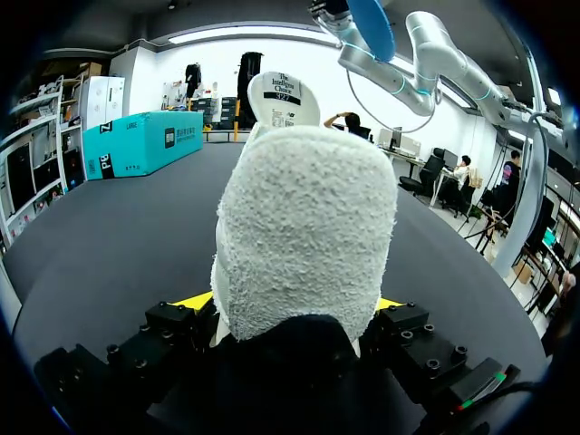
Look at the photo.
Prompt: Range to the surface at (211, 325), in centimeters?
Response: 7.9 cm

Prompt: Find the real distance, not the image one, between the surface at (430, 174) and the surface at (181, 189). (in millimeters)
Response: 3234 mm

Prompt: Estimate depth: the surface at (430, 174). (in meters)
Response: 2.324 m

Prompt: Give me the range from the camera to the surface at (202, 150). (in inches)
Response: 25.5 in

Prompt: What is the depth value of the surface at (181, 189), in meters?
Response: 0.302 m

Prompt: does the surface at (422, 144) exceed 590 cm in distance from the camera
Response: no

